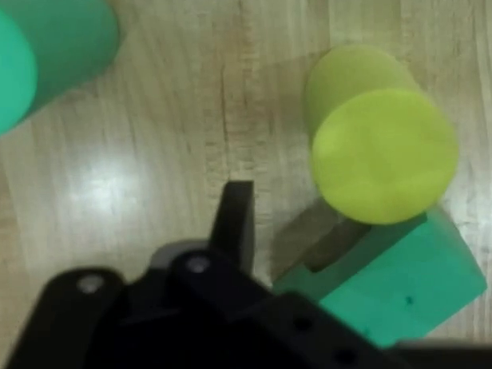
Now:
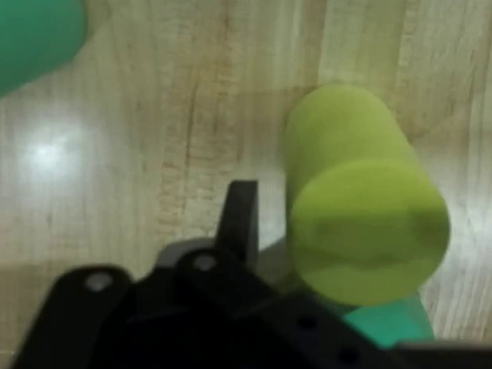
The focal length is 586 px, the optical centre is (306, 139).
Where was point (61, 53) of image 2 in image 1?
[101, 55]
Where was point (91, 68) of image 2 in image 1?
[129, 66]
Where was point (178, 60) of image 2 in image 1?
[203, 46]
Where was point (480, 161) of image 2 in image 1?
out of view
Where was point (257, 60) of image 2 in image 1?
[273, 35]
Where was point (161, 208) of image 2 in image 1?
[210, 184]
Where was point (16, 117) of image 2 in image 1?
[71, 122]
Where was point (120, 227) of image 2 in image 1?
[176, 207]
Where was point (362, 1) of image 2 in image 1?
out of view
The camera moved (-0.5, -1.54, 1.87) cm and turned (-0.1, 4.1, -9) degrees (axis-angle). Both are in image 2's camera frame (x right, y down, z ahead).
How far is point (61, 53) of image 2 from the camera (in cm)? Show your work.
In image 1: (101, 55)
Lens distortion: small
With the camera's turn undone = (101, 55) rotated by (0.1, -4.1, 9) degrees = (69, 16)
Disparity in y = 16 − 53 = -37 px
Pixels from centre = 16 − 139 = -123 px
Depth = (focal length × move down − pixels from centre × move ahead) ÷ disparity = (586 × (-1.54) − (-123) × 1.87) ÷ (-37) = (-902.44 − (-230.01)) ÷ (-37) = -672.43 ÷ (-37) = 18.2 cm
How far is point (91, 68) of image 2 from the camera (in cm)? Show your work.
In image 1: (129, 66)
Lens distortion: small
With the camera's turn undone = (129, 66) rotated by (0.1, -4.1, 9) degrees = (96, 32)
Disparity in y = 32 − 68 = -36 px
Pixels from centre = 32 − 139 = -107 px
Depth = (focal length × move down − pixels from centre × move ahead) ÷ disparity = (586 × (-1.54) − (-107) × 1.87) ÷ (-36) = (-902.44 − (-200.09)) ÷ (-36) = -702.35 ÷ (-36) = 19.5 cm
